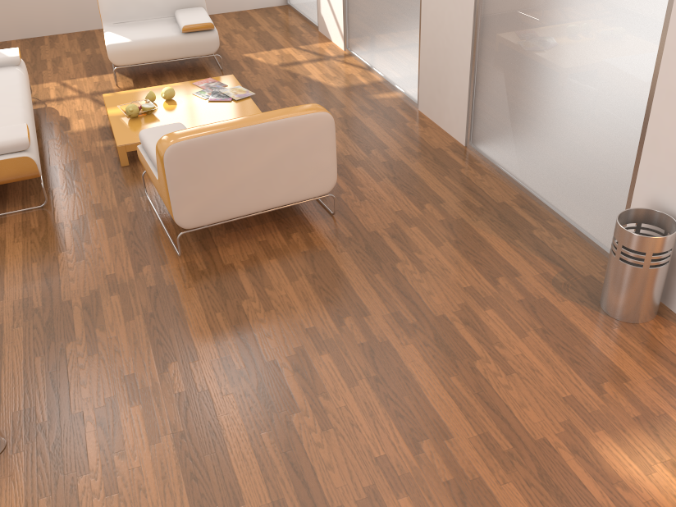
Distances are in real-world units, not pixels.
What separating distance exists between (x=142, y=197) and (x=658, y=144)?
2847mm

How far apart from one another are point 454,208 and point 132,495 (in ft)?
7.79

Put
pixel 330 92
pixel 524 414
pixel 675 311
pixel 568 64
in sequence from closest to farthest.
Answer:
pixel 524 414
pixel 675 311
pixel 568 64
pixel 330 92

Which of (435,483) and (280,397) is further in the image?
(280,397)

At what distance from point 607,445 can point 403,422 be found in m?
0.75

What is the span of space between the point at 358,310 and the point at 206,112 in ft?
7.63

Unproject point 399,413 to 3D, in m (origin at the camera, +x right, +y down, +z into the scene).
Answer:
(0.24, 0.62, 2.82)

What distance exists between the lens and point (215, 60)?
6494mm

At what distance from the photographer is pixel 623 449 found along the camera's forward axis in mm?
2636

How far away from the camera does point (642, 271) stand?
3.08m

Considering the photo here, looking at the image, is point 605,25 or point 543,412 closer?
point 543,412

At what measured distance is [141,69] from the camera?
20.8ft

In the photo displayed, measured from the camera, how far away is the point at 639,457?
8.55ft

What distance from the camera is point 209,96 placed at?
531 centimetres

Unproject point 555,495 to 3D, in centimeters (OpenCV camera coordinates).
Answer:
(74, 82, 248)

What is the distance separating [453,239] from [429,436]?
1.40 m

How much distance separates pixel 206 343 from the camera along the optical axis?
10.5ft

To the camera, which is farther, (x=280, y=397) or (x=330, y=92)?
(x=330, y=92)

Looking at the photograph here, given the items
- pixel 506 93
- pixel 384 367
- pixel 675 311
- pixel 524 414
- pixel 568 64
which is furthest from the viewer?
pixel 506 93

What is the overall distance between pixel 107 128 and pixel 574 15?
3335 mm

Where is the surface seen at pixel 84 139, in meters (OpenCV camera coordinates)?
(-1.79, -0.80, 5.12)

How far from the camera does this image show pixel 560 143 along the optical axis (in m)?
3.84

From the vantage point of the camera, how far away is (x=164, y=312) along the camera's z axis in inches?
134
